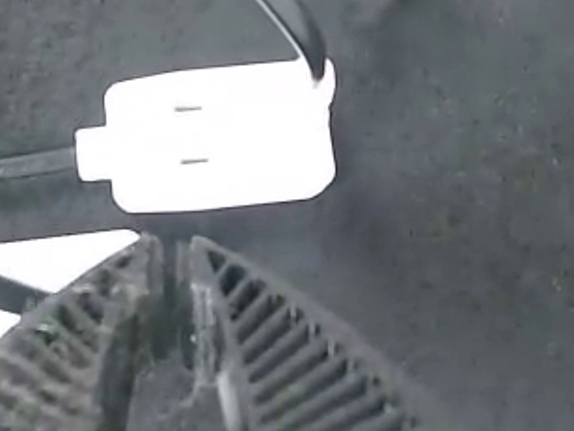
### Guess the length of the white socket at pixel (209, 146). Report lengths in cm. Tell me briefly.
Probably 5.6 cm.

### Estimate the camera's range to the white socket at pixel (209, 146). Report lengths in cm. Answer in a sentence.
I'd say 18.0 cm.

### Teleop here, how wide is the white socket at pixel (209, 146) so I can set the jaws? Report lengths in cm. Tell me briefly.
About 3.1 cm across.

